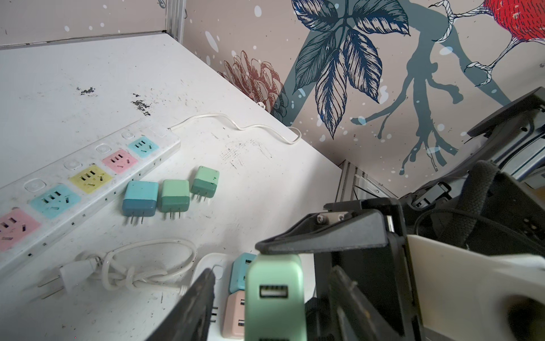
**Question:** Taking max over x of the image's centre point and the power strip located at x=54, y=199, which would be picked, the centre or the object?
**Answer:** the centre

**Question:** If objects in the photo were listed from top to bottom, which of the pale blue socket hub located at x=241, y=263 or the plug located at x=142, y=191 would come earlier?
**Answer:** the plug

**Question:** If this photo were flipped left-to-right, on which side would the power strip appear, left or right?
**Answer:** right

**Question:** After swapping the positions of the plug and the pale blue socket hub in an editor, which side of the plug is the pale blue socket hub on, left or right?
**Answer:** left

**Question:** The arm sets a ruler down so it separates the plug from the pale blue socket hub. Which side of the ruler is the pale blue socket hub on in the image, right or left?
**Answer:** right

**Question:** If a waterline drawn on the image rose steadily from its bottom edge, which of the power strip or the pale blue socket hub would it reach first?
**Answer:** the pale blue socket hub

